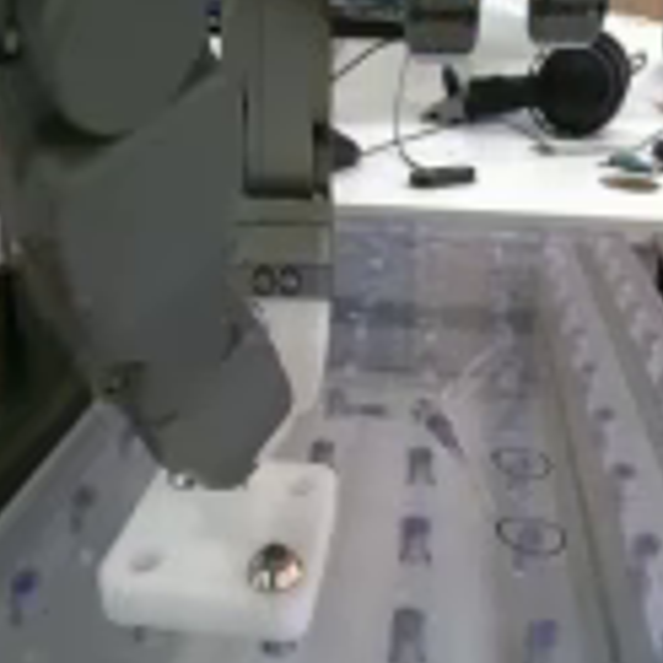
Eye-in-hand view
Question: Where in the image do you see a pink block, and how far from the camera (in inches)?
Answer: I'd need a view that shows the pink block, and this one doesn't.

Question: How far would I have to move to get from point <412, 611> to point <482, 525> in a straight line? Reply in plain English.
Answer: About 1.1 in apart.

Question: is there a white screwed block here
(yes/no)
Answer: Yes

